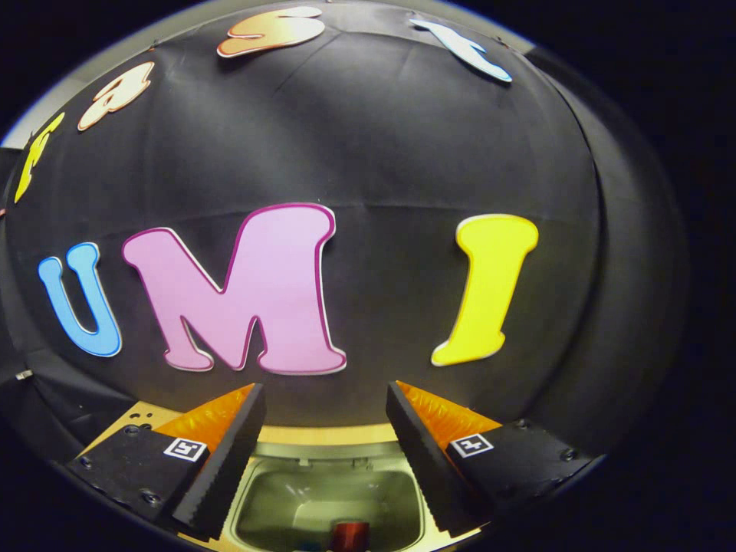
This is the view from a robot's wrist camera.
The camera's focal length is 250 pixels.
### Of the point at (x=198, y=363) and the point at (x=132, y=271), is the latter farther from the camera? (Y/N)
N

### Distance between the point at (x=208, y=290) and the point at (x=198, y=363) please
17.9 cm

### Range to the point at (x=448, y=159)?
28.4 cm

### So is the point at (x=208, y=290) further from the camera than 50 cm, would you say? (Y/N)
N

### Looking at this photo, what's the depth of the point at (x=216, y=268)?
28.6 cm

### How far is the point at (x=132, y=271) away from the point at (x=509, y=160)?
62.2 cm

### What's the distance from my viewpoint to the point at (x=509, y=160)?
29.2 cm

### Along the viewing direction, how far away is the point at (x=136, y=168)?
20.7 cm

